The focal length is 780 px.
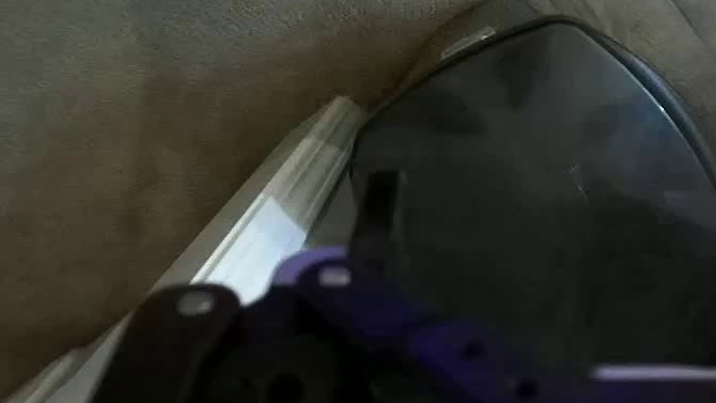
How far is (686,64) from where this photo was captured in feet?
3.974

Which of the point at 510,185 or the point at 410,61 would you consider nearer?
the point at 510,185

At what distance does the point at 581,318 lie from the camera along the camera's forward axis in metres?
0.726

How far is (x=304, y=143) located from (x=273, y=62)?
325 millimetres

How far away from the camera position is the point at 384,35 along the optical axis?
1259 millimetres

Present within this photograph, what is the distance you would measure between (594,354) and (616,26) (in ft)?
2.159

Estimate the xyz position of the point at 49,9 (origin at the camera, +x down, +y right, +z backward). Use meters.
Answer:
(-0.310, -0.486, -1.316)

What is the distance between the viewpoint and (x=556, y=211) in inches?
27.16

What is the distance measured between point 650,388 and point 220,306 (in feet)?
0.189

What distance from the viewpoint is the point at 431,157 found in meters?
0.698

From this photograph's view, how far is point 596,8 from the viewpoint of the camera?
1.199 meters

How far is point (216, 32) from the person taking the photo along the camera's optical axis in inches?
50.98

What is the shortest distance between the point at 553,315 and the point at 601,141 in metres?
0.175

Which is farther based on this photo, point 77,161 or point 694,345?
point 77,161

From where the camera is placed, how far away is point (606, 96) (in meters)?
0.653

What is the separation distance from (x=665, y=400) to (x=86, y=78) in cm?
136.8

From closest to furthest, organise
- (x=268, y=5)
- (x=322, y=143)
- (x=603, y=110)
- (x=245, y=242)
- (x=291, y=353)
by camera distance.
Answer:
(x=291, y=353), (x=603, y=110), (x=245, y=242), (x=322, y=143), (x=268, y=5)

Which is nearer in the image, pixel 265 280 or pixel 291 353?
pixel 291 353

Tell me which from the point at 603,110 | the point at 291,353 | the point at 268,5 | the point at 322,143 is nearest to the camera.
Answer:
the point at 291,353

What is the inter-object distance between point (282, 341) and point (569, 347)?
0.674m

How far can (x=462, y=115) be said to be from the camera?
0.679m

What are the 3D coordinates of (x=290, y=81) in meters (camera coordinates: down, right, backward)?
(-0.198, -0.109, -1.310)

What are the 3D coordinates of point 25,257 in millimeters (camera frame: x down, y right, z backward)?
(93, -577, -1500)
